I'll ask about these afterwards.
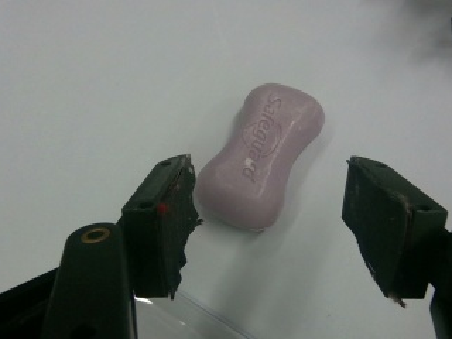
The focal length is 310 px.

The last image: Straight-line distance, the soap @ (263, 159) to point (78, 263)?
That's roughly 4.6 inches.
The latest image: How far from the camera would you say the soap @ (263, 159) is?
The depth is 6.6 inches.
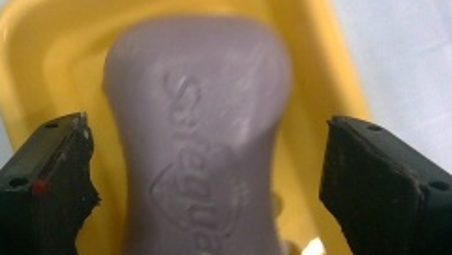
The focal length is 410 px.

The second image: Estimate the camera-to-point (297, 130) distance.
5.8 inches.
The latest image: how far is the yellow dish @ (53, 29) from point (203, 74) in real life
I'd say 2.1 inches.
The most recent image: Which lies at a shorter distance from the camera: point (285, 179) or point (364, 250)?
Point (364, 250) is closest.
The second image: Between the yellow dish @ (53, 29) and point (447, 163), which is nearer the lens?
The yellow dish @ (53, 29), it seems.
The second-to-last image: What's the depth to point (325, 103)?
Somewhere near 8.4 inches.
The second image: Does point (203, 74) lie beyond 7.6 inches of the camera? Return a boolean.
false
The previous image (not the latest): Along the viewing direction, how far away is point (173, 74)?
It's 9.5 inches away.
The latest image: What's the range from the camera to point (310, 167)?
5.8 inches or so.
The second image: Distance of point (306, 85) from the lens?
5.5 inches or so.
